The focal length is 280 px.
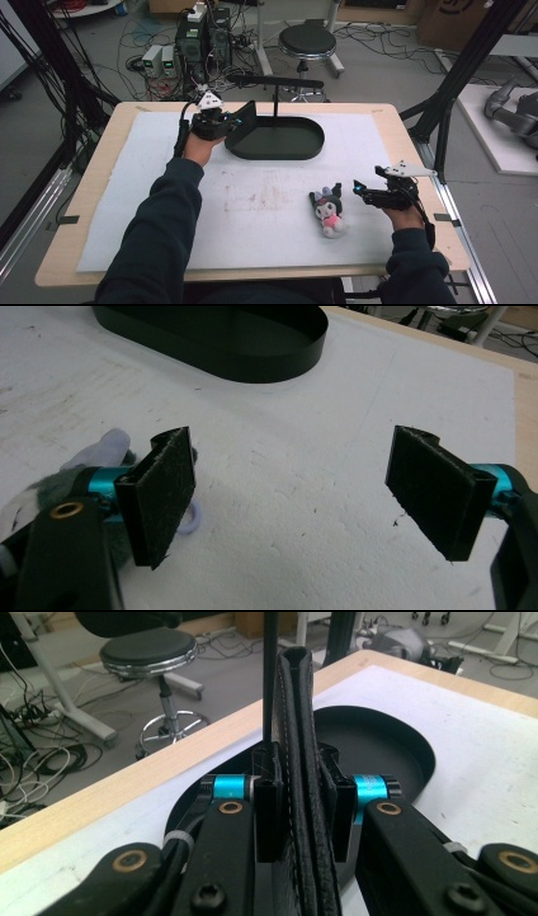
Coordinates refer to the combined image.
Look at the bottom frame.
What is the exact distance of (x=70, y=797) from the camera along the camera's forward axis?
0.969 ft

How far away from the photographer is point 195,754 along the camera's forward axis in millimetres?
346

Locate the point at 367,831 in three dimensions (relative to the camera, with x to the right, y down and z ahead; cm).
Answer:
(2.7, 1.9, 7.4)

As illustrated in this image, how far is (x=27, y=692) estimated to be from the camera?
1524 millimetres

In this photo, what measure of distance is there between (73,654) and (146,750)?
24.98 inches

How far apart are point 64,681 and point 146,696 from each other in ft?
2.08

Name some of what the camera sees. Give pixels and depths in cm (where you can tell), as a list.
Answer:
- flat black leather wallet [302, 732]: 9.9 cm
- black oval tray [396, 746]: 32.7 cm
- horizontal bar [270, 677]

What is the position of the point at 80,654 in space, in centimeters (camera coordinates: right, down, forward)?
(-91.5, -53.2, 133.2)

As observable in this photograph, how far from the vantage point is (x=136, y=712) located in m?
1.51

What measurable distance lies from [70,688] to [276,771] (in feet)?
6.87

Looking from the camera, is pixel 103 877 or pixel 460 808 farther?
pixel 460 808

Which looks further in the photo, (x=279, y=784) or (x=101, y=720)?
(x=101, y=720)

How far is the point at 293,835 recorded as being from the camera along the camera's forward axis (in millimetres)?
77

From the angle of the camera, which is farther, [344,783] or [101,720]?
[101,720]

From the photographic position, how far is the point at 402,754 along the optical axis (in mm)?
320

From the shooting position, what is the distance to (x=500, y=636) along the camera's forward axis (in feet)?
8.25

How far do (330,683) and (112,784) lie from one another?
0.39m

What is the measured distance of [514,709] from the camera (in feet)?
1.42
